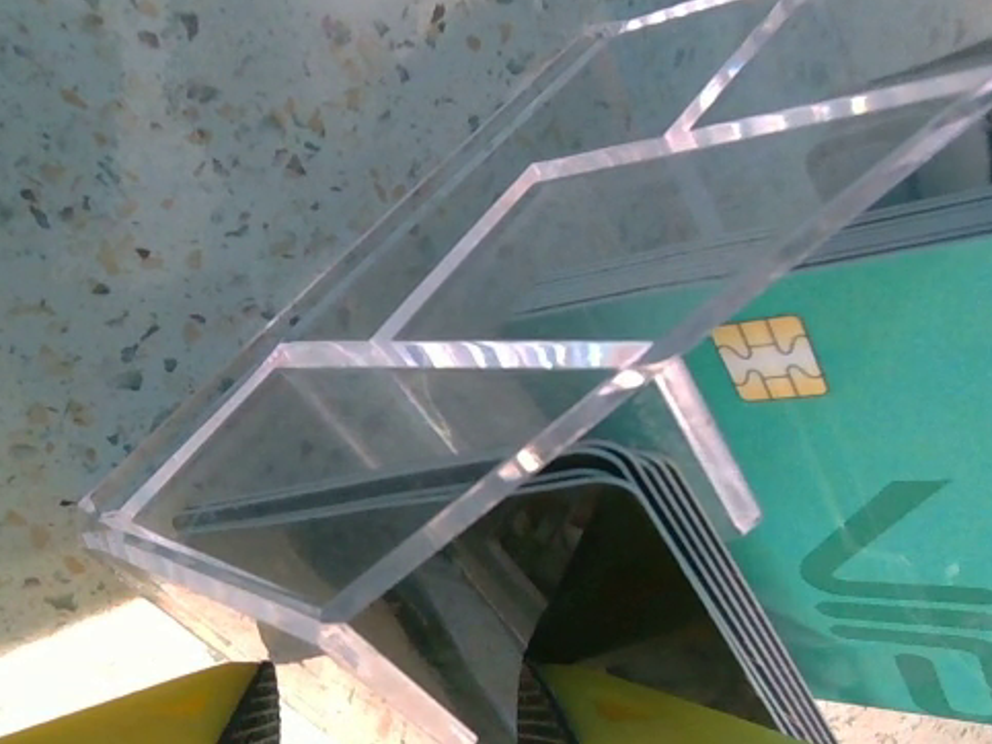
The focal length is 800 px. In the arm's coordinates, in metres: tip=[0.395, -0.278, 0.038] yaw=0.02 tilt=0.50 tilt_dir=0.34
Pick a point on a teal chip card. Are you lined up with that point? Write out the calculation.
Teal chip card: pixel (900, 457)
Where the gripper would land: (315, 597)
Error right in the image ≈ 0.045 m
Error up in the image ≈ 0.032 m
Image right, in the arm's axes = (cos(yaw), sin(yaw)) = (cos(0.02), sin(0.02)) = (1.000, 0.020)
Image up, in the arm's axes = (-sin(yaw), cos(yaw)) = (-0.020, 1.000)
Move = error right × image right + error up × image up = 0.045 × (1.000, 0.020) + 0.032 × (-0.020, 1.000) = (0.044, 0.033) m
Goal = tip + move = (0.395, -0.278) + (0.044, 0.033) = (0.439, -0.245) m
Length of the move = √(0.044² + 0.033²) = 0.055 m
Lined up (within 0.02 m)? 0.055 ≥ 0.02, so no
